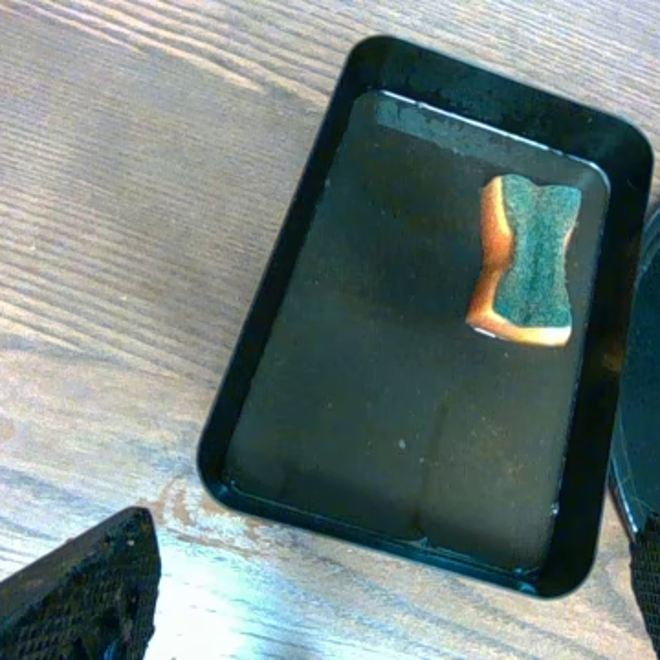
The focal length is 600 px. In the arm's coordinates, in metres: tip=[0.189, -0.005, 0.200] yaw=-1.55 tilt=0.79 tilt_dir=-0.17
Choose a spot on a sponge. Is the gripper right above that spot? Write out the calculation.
Sponge: at (521, 308)
Spot straight below the gripper: (317, 529)
Gap right in the image ≈ 0.101 m
Gap up in the image ≈ 0.112 m
Image right, in the arm's axes = (cos(yaw), sin(yaw)) = (cos(-1.55), sin(-1.55)) = (0.021, -1.000)
Image up, in the arm's axes = (-sin(yaw), cos(yaw)) = (1.000, 0.021)
Move = gap right × image right + gap up × image up = 0.101 × (0.021, -1.000) + 0.112 × (1.000, 0.021) = (0.114, -0.099) m
Target = tip + move = (0.189, -0.005) + (0.114, -0.099) = (0.303, -0.104) m
Distance to move = √(0.114² + (-0.099)²) = 0.151 m
Lined up (within 0.02 m)? 0.151 ≥ 0.02, so no
